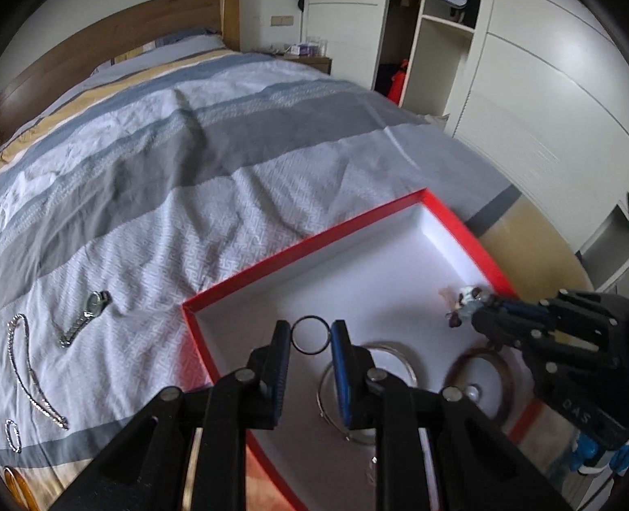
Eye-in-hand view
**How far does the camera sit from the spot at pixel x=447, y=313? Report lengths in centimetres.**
Depth: 17.6 centimetres.

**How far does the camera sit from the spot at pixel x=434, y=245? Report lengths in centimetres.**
Depth: 20.9 centimetres.

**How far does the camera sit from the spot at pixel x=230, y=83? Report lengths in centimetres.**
Depth: 47.0 centimetres.

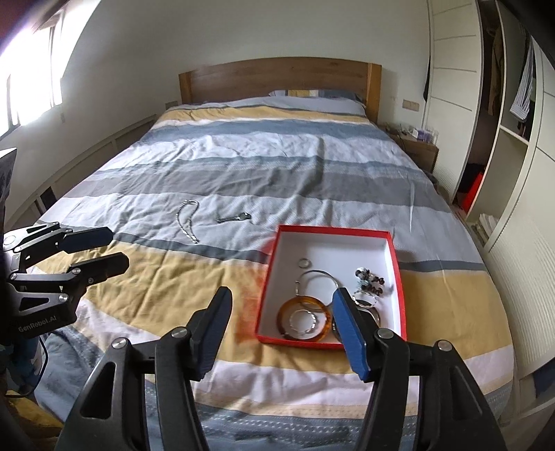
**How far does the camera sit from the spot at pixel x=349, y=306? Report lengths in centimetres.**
Depth: 10.1 centimetres.

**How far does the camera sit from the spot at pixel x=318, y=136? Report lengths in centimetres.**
Depth: 91.0 centimetres.

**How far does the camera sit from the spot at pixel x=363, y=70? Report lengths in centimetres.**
Depth: 129.2 centimetres.

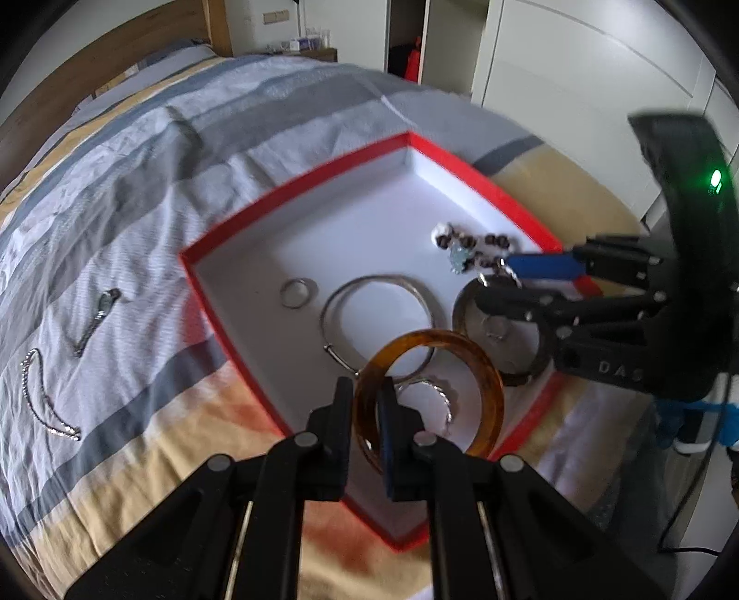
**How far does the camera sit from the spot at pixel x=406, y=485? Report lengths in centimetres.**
Depth: 6.4 centimetres.

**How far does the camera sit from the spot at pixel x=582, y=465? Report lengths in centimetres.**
Depth: 12.7 centimetres.

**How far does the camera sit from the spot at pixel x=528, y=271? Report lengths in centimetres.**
Depth: 16.6 centimetres.

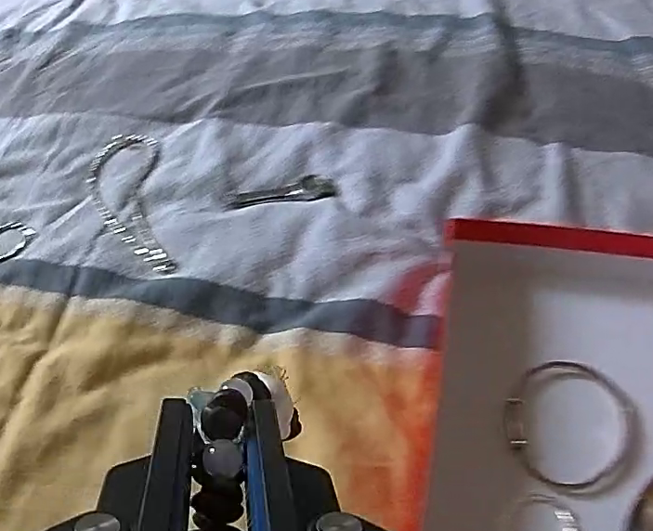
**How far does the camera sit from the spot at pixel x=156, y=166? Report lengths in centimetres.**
Depth: 43.4 centimetres.

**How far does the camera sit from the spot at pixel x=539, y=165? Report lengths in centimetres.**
Depth: 40.8 centimetres.

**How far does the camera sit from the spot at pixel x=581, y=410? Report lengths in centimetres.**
Depth: 27.5 centimetres.

